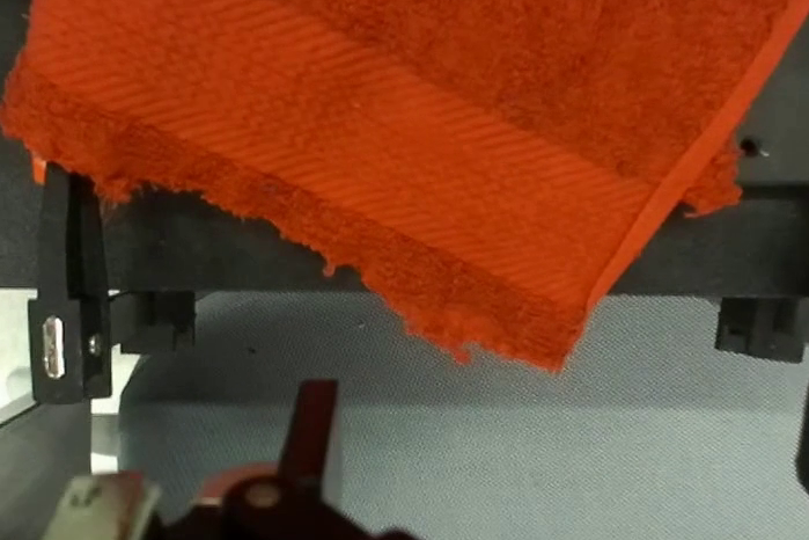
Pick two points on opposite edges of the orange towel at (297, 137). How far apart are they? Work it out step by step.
Actual size ~ 22.4 cm
Endpoints: (9, 137), (732, 137)
Size in the image = 732 - 9 = 723 px
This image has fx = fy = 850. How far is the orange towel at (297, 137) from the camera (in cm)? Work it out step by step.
Depth = focal length * actual size / size in the image = 850 * 22.4 / 723 = 26.3 cm
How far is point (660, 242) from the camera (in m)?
0.303
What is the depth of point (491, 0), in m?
0.262
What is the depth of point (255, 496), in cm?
11.5
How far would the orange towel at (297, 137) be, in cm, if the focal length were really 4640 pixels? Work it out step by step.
Depth = focal length * actual size / size in the image = 4640 * 22.4 / 723 = 143.8 cm
